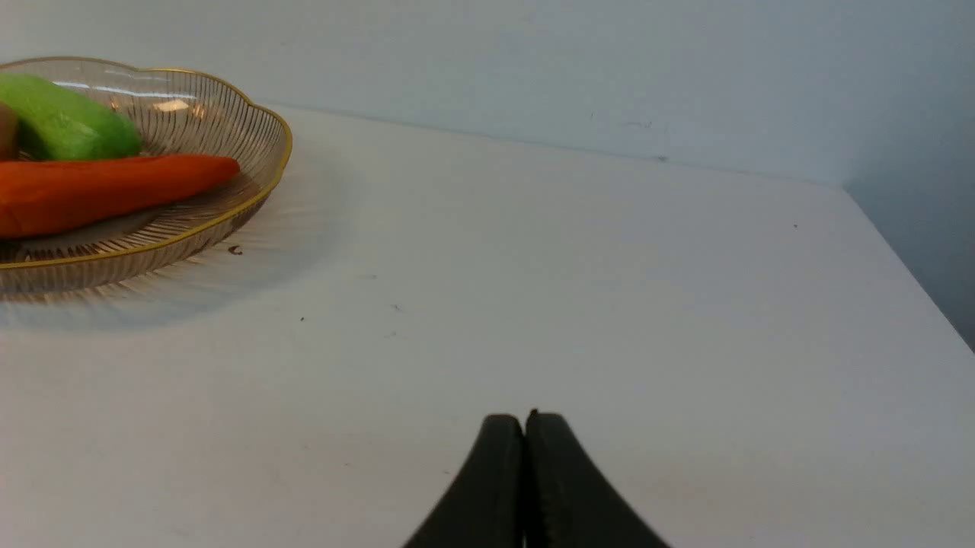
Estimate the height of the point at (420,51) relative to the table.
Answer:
0.058 m.
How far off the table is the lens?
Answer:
0.233 m.
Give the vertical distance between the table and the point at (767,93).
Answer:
0.066 m.
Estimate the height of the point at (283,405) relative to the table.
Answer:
0.000 m.
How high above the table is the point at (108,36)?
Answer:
0.033 m.
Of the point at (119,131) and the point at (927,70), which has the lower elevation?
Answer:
The point at (119,131).
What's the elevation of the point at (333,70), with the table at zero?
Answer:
0.032 m.
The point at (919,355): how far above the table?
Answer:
0.000 m.
